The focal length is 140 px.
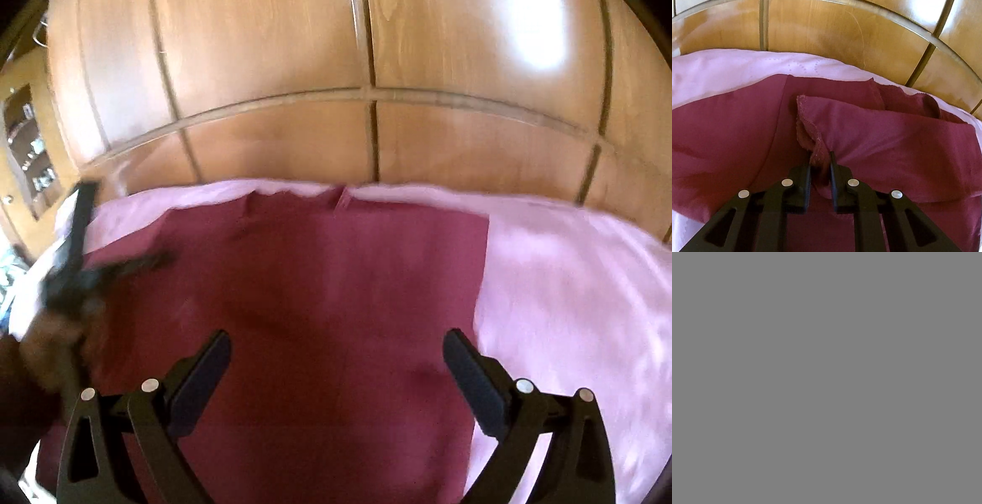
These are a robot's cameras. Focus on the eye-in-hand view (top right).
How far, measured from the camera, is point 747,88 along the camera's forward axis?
0.14 m

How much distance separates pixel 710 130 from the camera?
0.11 meters

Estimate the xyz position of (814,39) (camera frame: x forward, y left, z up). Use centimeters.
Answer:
(26.1, 2.6, 18.5)

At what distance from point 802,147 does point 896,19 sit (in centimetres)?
29.6

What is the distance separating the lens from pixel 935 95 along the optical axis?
32.8 cm

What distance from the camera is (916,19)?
0.18 meters

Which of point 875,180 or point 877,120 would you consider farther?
point 877,120

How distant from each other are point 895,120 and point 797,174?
12.0 centimetres

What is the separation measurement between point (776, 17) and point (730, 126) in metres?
0.25

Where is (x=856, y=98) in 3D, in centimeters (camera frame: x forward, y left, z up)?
(17.4, -3.7, 3.4)

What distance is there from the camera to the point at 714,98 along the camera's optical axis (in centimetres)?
13.1

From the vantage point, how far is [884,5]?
0.18 meters

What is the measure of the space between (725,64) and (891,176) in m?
0.30

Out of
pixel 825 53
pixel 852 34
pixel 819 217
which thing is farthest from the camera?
pixel 825 53

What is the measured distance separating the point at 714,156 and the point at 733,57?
0.20m

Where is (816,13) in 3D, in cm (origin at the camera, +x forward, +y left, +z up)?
(21.1, 1.8, 22.1)

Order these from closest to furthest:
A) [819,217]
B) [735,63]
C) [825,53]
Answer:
[819,217], [735,63], [825,53]

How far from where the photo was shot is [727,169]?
0.330 feet

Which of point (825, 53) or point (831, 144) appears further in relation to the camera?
point (825, 53)

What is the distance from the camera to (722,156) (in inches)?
4.14

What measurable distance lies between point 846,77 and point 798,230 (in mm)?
220

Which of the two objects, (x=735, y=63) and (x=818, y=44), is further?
(x=818, y=44)

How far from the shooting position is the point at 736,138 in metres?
0.12
